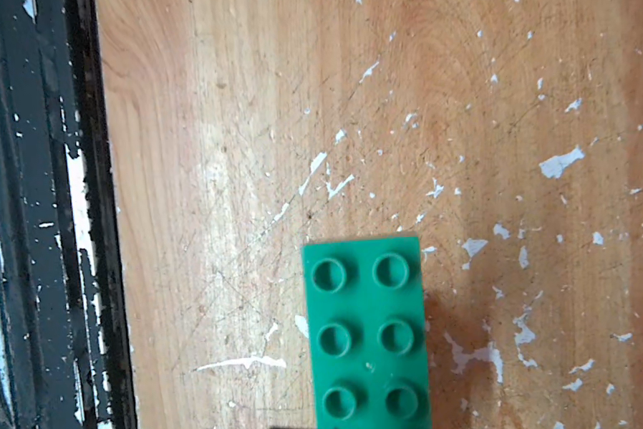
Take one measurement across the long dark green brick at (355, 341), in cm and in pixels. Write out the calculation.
Physical size ≈ 3.1 cm
Opposite edges: (310, 345), (425, 337)
Apparent size = √((425 − 310)² + (345 − 337)²) = 115 px
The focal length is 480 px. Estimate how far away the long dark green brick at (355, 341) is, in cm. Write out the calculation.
Depth = focal length × physical size / apparent size = 480 × 3.1 / 115 = 12.9 cm
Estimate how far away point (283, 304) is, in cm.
25.4
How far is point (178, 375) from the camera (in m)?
0.27
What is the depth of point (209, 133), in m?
0.25
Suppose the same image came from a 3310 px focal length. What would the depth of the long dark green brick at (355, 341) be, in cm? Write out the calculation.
Depth = focal length × physical size / apparent size = 3310 × 3.1 / 115 = 89.2 cm
